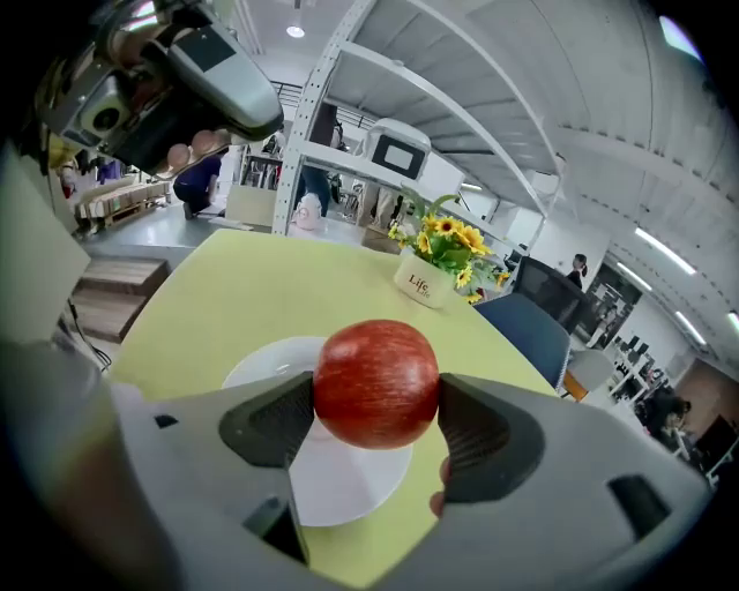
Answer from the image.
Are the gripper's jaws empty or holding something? The gripper's jaws are holding something between them.
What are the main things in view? There is a red apple, a white plate, a table, a pot of yellow flowers, chairs and a metal shelf.
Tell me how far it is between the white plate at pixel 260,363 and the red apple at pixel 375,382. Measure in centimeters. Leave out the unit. 12
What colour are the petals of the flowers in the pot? Yellow
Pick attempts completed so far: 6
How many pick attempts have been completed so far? 6 pick attempts have been completed so far.
